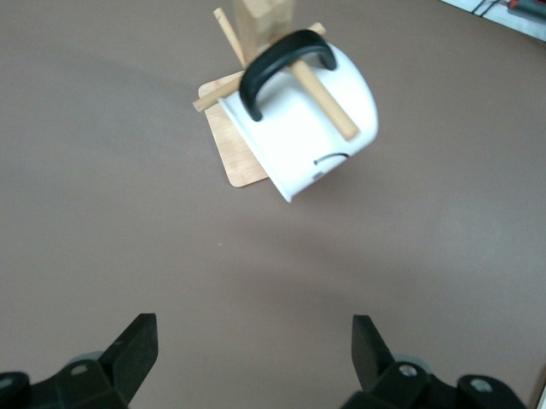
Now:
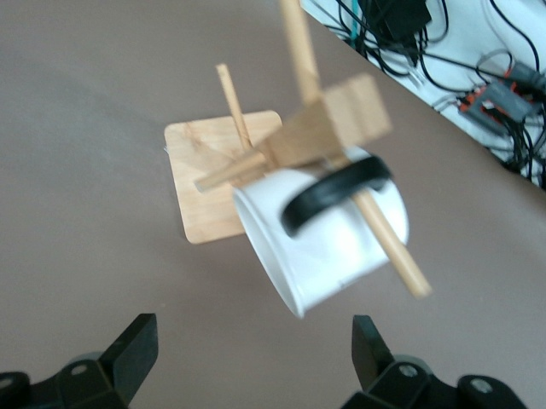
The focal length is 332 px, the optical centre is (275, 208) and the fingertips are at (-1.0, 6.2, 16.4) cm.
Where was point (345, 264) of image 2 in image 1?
[315, 145]
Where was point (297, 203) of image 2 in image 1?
[244, 81]
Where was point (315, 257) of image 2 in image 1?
[283, 139]
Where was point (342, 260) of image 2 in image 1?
[311, 141]
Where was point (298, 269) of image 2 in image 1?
[270, 151]
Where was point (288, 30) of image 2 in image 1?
out of view
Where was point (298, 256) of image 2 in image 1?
[266, 138]
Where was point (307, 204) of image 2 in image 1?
[252, 81]
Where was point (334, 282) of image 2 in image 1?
[312, 164]
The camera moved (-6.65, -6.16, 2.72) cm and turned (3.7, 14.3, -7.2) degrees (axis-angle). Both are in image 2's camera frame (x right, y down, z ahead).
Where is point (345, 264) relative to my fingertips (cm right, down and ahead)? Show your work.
Match in image 1: (315, 145)
Lens distortion: small
Without the rotation = (315, 145) rotated by (-3.7, -14.3, 7.2) degrees = (238, 167)
Shift in x = 238 - 345 = -107 px
Pixels from centre = 238 - 275 = -37 px
Depth = (focal length * move right - pixels from centre * move ahead) / shift = (332 * (-6.65) - (-37) * 2.72) / (-107) = (-2207.8 - (-100.64)) / (-107) = -2107.16 / (-107) = 19.7 cm
Right of the camera = (x - centre x) * depth / focal length = (345 - 275) * 19.7 / 332 = 4.2 cm
Down from the camera = (y - centre y) * depth / focal length = (264 - 208) * 19.7 / 332 = 3.3 cm
Offset = (right, down, depth) - fingertips = (4.2, 3.3, 19.7) - (-1.0, 6.2, 16.4) = (5.2, -2.9, 3.3) cm
If I closed now, would that point be between the fingertips? no
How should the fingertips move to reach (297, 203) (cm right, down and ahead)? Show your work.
Match in image 1: (244, 81)
Lens distortion: small
Without the rotation = (244, 81) rotated by (-3.7, -14.3, 7.2) degrees = (174, 91)
Shift in x = 174 - 297 = -123 px
Pixels from centre = 174 - 275 = -101 px
Depth = (focal length * move right - pixels from centre * move ahead) / shift = (332 * (-6.65) - (-101) * 2.72) / (-123) = (-2207.8 - (-274.72)) / (-123) = -1933.08 / (-123) = 15.7 cm
Right of the camera = (x - centre x) * depth / focal length = (297 - 275) * 15.7 / 332 = 1.0 cm
Down from the camera = (y - centre y) * depth / focal length = (203 - 208) * 15.7 / 332 = -0.2 cm
Offset = (right, down, depth) - fingertips = (1.0, -0.2, 15.7) - (-1.0, 6.2, 16.4) = (2.0, -6.4, -0.7) cm
If I closed now, would that point be between the fingertips? no
